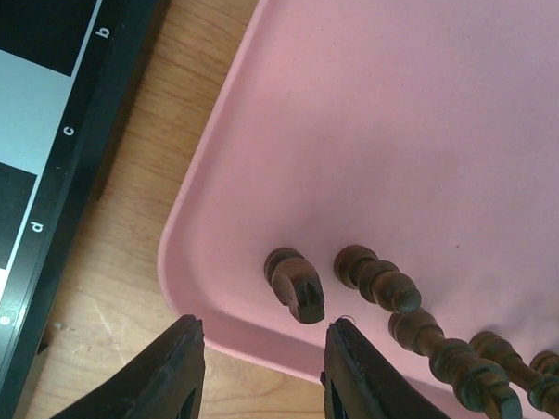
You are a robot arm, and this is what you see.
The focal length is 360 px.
the pawn at x=382, y=285 side relative to gripper (left/right): right
required lateral move for the pink tray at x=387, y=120: right
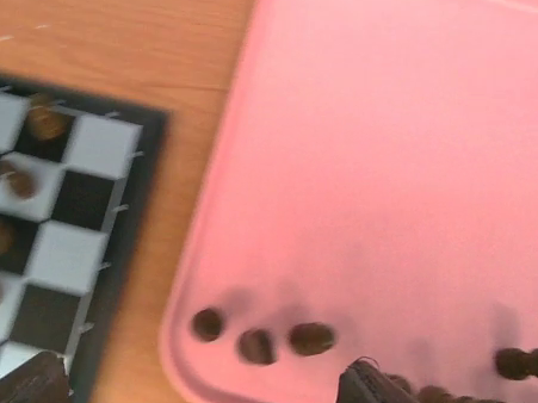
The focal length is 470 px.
the dark pawn at x=514, y=364 side relative to gripper (left/right): right
required lateral move for the pink tray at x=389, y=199: right
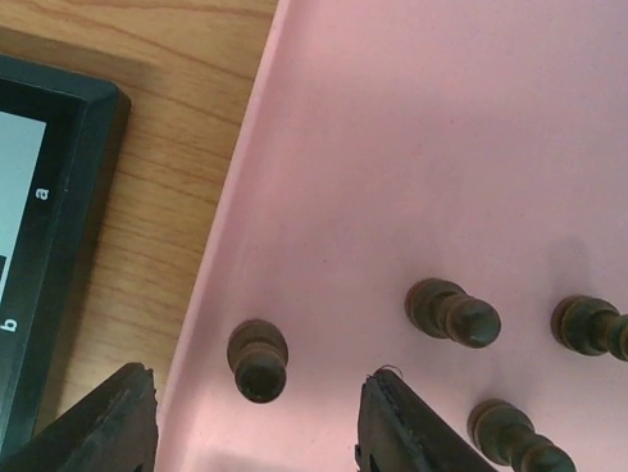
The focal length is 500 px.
the pink tray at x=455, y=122 side relative to gripper (left/right): right
required lateral move for the dark pawn at x=501, y=430: right
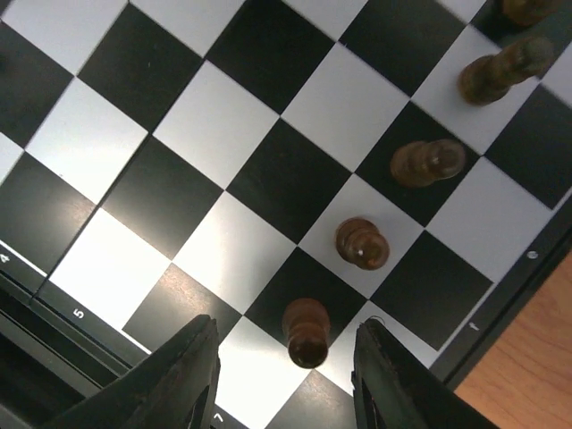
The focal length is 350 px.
the chessboard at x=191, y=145 side relative to gripper (left/right): left
required lateral move for the dark pawn at x=485, y=80: right
